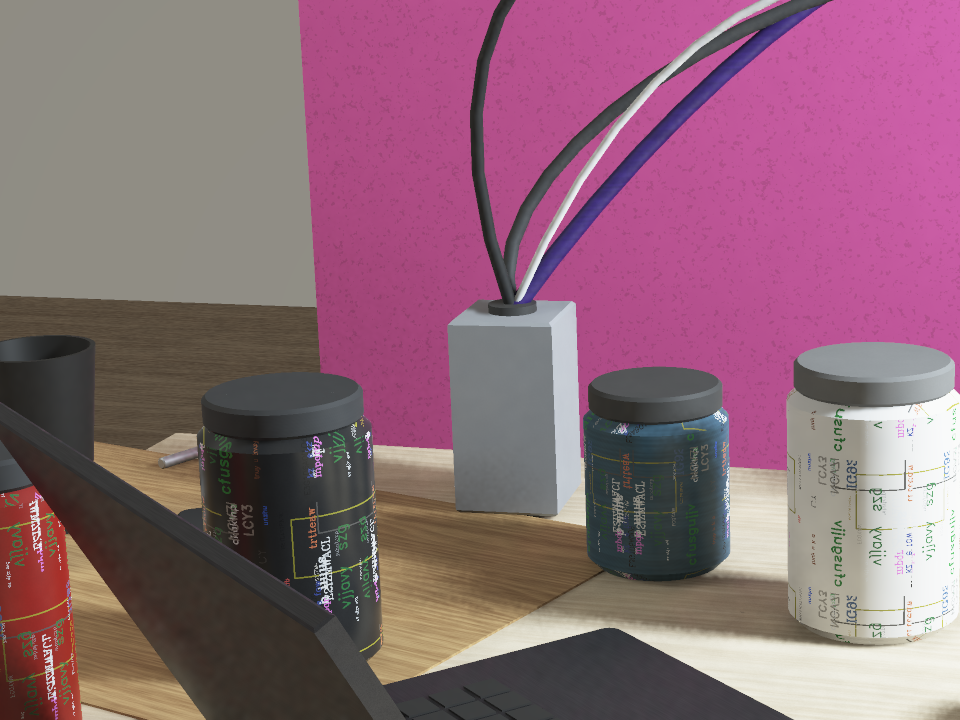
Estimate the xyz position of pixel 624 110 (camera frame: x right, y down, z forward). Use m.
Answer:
(0.088, -0.152, 1.269)

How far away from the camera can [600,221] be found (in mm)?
1634

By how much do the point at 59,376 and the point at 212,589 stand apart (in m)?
0.577

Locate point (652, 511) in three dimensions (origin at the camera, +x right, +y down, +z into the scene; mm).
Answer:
(94, 82, 1126)

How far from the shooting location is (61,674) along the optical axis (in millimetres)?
947

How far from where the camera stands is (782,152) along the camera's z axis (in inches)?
61.88

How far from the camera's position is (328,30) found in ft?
5.498

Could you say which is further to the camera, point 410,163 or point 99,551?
point 410,163

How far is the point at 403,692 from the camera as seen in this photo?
3.202 ft

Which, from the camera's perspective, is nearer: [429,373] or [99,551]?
[99,551]

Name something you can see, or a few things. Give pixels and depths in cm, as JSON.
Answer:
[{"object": "jar", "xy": [297, 489], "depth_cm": 99.1}]

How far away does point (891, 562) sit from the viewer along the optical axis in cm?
102.5

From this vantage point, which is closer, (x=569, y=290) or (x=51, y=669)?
(x=51, y=669)

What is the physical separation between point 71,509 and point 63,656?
138 mm

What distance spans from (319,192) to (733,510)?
58.0cm

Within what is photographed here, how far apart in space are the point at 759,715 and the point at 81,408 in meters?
0.504

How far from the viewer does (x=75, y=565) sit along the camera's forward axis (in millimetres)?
1209

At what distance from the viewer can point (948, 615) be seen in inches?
41.25
